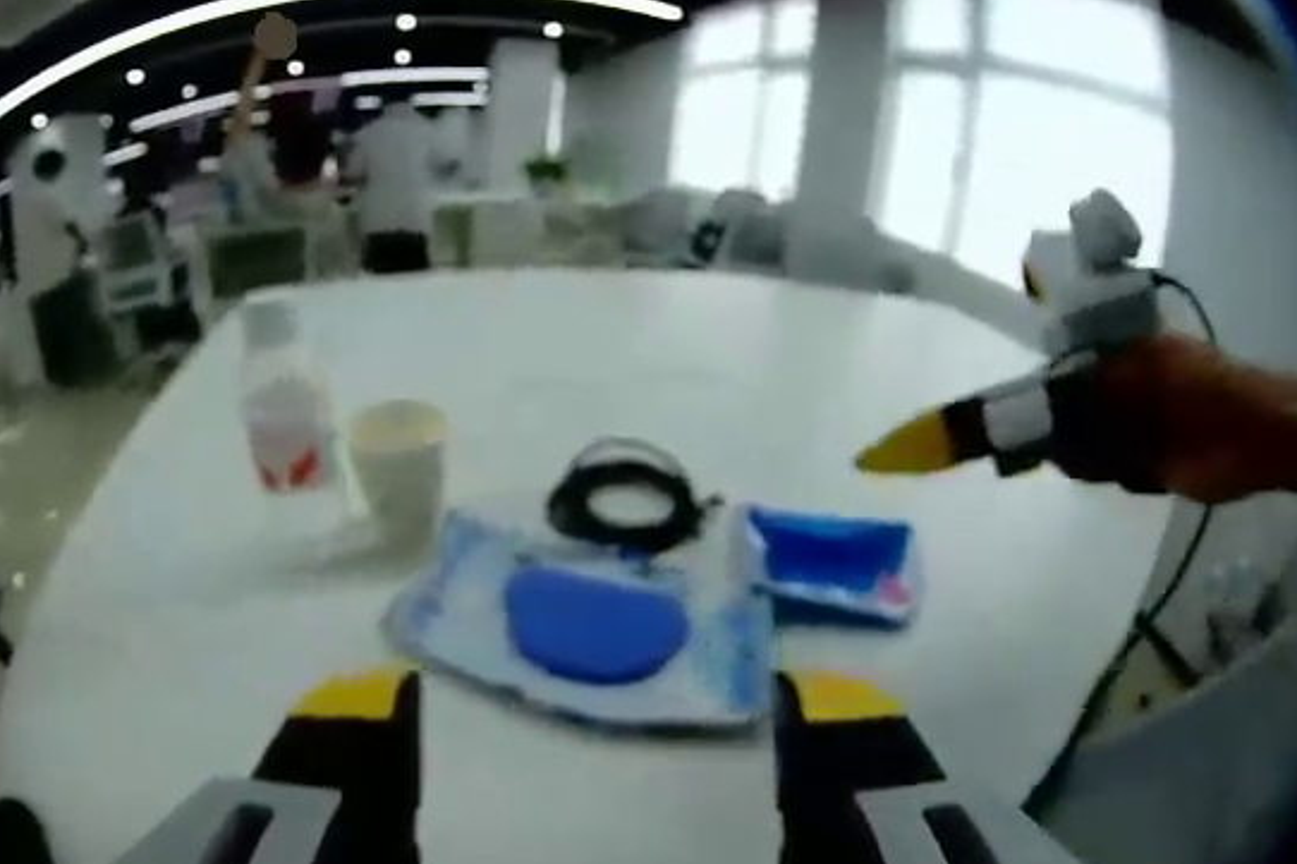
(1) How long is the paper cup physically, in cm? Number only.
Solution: 9.4
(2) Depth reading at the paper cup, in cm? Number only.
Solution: 28.5
